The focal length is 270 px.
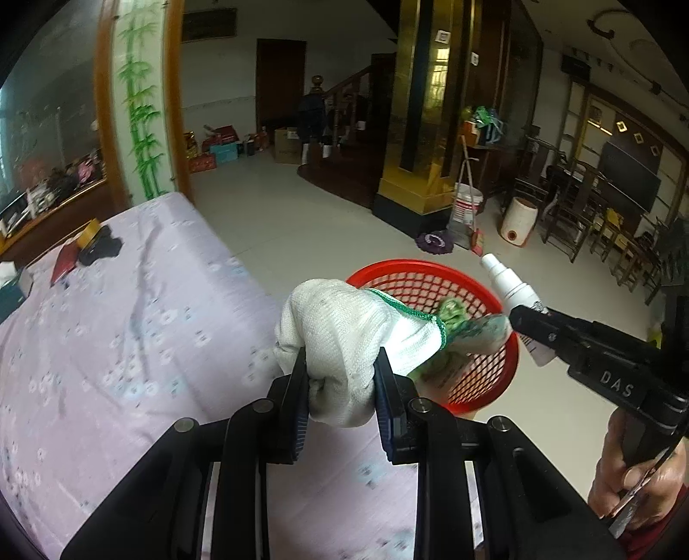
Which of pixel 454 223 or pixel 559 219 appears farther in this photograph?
pixel 559 219

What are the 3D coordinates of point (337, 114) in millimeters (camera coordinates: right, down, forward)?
(-59, -1929, 2535)

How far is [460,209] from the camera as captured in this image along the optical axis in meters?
1.967

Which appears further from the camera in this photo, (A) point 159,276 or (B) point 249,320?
(A) point 159,276

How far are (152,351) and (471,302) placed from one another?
39.2 centimetres

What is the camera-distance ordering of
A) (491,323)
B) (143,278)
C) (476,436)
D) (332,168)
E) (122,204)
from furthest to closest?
1. (332,168)
2. (122,204)
3. (143,278)
4. (491,323)
5. (476,436)

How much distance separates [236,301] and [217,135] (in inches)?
161.87

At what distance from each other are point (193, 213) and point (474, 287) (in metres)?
0.538

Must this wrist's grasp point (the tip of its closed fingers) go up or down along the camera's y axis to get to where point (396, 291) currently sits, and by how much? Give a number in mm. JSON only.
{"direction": "up", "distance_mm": 28}

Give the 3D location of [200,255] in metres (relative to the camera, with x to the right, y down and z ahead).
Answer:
(-0.220, -0.047, 0.366)

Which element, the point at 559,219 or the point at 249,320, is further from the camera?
the point at 559,219

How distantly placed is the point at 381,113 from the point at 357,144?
0.528 metres

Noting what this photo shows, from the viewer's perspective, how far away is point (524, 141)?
3010mm

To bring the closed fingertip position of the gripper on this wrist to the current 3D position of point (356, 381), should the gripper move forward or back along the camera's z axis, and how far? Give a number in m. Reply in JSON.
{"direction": "back", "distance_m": 0.034}

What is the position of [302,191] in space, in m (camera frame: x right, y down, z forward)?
(-0.410, -0.949, 2.517)

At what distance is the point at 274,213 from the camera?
213.9 centimetres

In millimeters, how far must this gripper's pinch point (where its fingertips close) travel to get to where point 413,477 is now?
127

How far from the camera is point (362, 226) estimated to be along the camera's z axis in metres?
2.037

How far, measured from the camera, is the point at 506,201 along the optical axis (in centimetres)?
261.8

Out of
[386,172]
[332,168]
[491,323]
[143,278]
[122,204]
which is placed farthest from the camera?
[332,168]

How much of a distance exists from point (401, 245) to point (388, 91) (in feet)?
7.340

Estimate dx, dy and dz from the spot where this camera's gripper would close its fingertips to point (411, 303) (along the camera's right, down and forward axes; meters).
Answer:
(0.095, -0.011, 0.229)

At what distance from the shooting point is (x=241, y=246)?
176.4 centimetres

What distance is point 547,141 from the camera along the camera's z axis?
2.955 m

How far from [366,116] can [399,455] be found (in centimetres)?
343.9

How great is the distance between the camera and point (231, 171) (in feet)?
9.970

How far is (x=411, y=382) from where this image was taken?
8.8 centimetres
